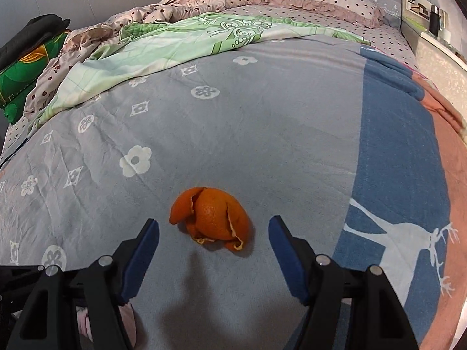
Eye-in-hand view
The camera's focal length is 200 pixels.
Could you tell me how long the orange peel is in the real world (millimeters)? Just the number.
63

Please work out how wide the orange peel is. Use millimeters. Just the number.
44

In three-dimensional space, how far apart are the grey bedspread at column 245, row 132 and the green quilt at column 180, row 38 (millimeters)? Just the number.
434

